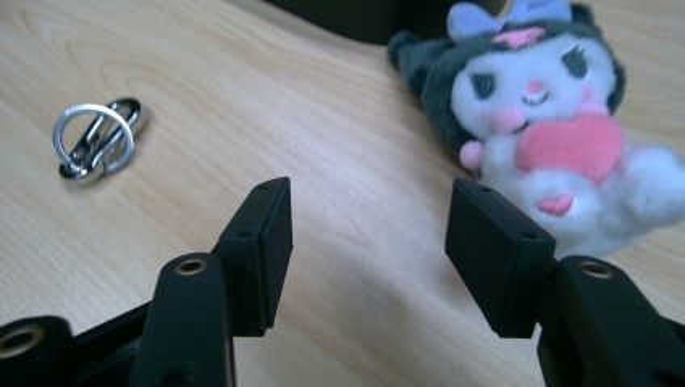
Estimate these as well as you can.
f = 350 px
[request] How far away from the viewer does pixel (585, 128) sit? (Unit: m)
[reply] 0.105 metres
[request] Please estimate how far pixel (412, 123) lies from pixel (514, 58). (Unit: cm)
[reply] 5.4 centimetres
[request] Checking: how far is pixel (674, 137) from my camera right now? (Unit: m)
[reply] 0.168 metres
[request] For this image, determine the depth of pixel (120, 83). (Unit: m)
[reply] 0.181 metres
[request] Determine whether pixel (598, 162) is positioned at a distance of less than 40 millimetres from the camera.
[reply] nope
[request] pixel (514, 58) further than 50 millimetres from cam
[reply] yep
